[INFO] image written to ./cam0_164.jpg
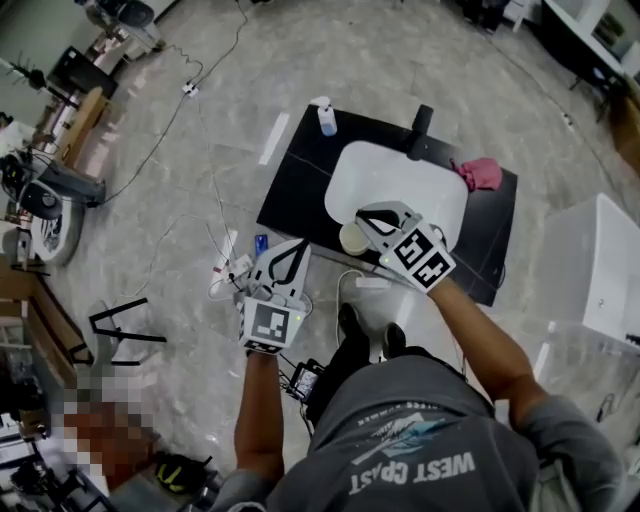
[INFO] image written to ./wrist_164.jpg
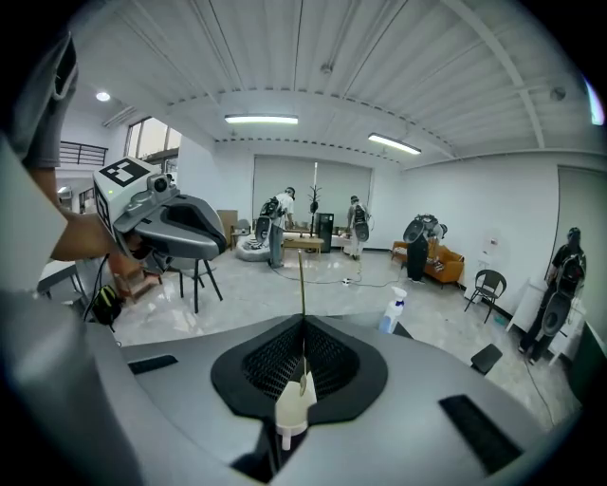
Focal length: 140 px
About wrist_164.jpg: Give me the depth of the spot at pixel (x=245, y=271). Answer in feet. Along the camera's viewing axis, the spot at pixel (x=245, y=271) is 7.7 feet out.
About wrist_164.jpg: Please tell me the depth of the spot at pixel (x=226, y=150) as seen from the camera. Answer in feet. The range from the camera to the spot at pixel (x=226, y=150) is 10.5 feet.
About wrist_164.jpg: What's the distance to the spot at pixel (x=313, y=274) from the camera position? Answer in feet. The spot at pixel (x=313, y=274) appears at a camera distance of 8.0 feet.
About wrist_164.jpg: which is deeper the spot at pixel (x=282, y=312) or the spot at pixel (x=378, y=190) Checking the spot at pixel (x=282, y=312) against the spot at pixel (x=378, y=190), the farther from the camera turns out to be the spot at pixel (x=378, y=190).
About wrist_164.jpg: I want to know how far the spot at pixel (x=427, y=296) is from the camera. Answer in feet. The estimated depth of the spot at pixel (x=427, y=296) from the camera is 6.0 feet.
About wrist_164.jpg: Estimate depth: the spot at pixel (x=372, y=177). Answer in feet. The spot at pixel (x=372, y=177) sits 12.4 feet from the camera.
